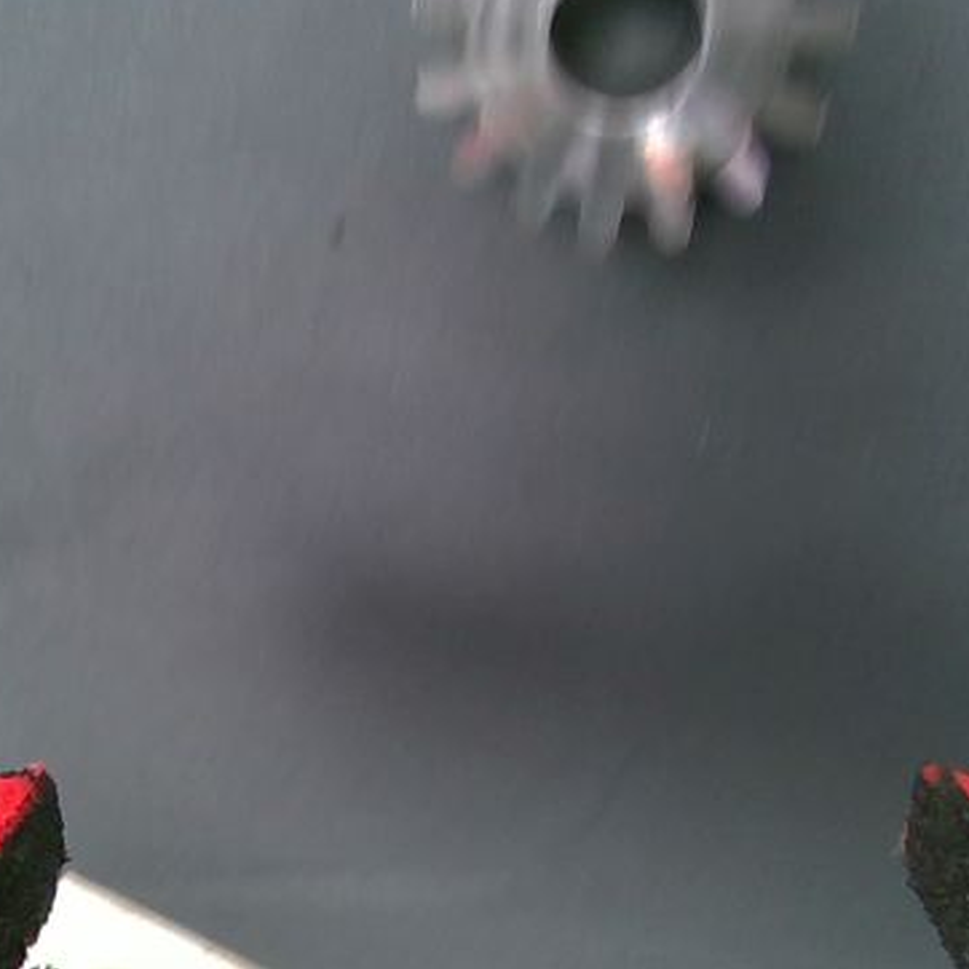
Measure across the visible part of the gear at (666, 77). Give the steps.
Physical size ≈ 4.4 cm
Edge pixels: (418, 77), (804, 77)
Apparent size = 804 - 418 = 386 px
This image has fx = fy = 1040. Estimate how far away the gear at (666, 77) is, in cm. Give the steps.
Depth = focal length * physical size / apparent size = 1040 * 4.4 / 386 = 11.9 cm
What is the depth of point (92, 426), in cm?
15.7
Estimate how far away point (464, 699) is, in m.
0.174
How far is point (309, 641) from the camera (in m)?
0.172
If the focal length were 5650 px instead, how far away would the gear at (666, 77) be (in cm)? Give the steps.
Depth = focal length * physical size / apparent size = 5650 * 4.4 / 386 = 64.4 cm
